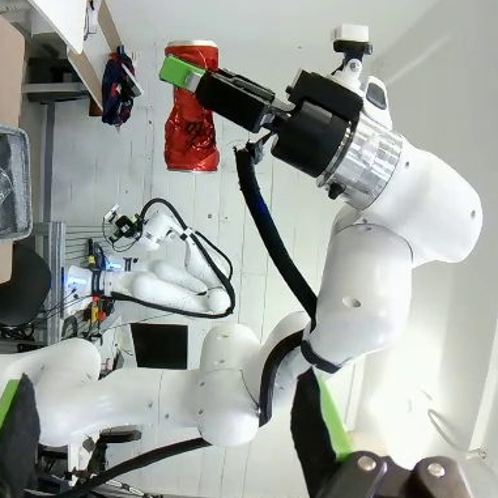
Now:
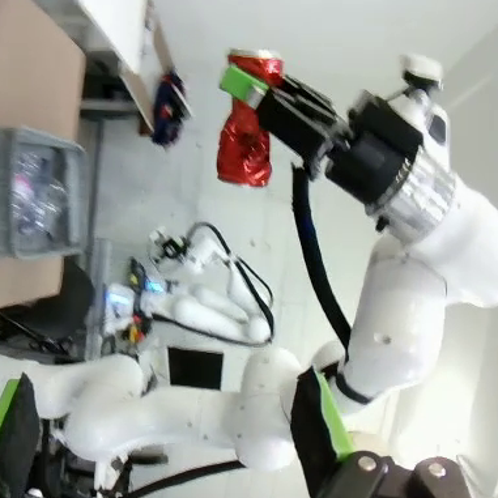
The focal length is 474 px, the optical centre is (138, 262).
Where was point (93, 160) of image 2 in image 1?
[45, 143]
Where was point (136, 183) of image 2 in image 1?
[89, 163]
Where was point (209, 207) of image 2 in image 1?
[163, 183]
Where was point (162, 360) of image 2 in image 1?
[126, 337]
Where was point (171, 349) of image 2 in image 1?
[135, 325]
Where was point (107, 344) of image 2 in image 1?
[69, 326]
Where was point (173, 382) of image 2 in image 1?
[139, 358]
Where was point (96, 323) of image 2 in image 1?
[55, 306]
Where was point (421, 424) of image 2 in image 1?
[390, 385]
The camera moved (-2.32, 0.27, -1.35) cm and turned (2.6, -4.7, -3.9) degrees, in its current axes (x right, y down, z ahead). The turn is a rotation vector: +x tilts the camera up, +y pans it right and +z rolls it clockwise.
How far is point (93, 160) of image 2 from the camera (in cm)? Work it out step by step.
Same point in image 1: (45, 143)
Lens distortion: small
Without the rotation = (45, 143) rotated by (-2.6, 4.7, 3.9) degrees = (93, 162)
Disparity in y = 162 − 160 = 2 px, too small to triangulate
Depth by eye ≈ 393.9 cm
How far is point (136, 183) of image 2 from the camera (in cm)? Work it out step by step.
Same point in image 1: (89, 163)
Lens distortion: small
Without the rotation = (89, 163) rotated by (-2.6, 4.7, 3.9) degrees = (134, 184)
Disparity in x = 134 − 136 = -2 px, too small to triangulate
Depth by eye ≈ 389.4 cm
